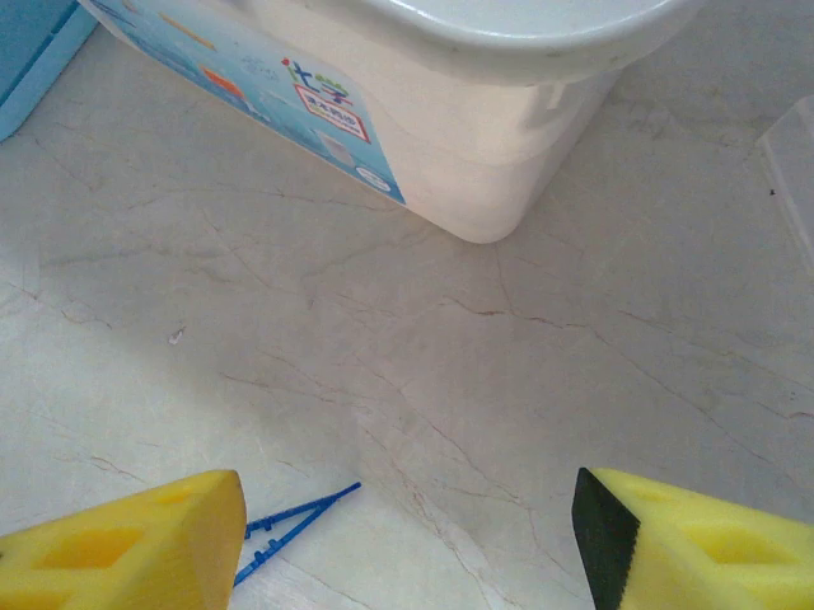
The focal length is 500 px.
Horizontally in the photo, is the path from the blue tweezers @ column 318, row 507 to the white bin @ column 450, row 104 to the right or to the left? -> right
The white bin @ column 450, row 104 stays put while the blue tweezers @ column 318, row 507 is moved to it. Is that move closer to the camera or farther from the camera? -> closer
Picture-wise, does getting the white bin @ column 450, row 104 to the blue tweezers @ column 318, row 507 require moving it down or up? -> down
